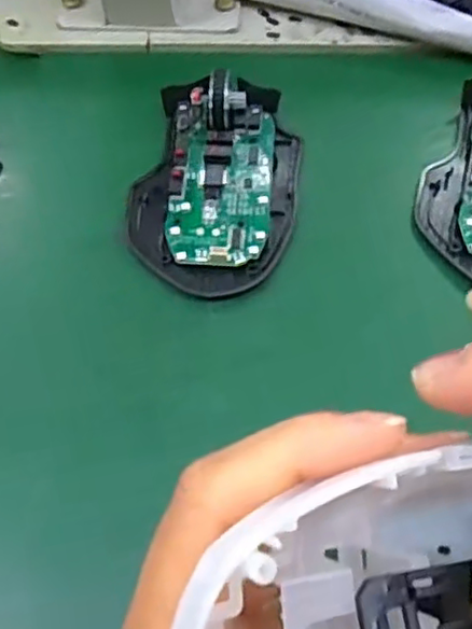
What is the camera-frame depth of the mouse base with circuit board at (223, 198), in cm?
30.4
